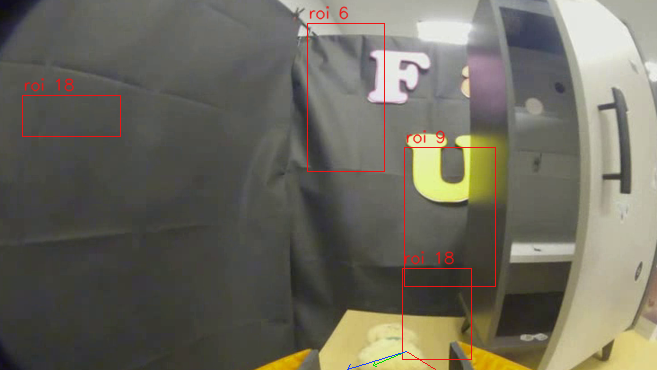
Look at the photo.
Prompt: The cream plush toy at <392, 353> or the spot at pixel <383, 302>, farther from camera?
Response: The spot at pixel <383, 302>.

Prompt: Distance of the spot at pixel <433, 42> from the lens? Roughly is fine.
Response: 130 cm.

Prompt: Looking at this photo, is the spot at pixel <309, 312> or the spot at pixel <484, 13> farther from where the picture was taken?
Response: The spot at pixel <309, 312>.

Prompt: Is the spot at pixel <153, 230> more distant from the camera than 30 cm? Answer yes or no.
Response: Yes.

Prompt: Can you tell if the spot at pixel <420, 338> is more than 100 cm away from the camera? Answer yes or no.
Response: No.

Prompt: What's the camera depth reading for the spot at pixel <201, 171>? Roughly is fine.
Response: 79 cm.

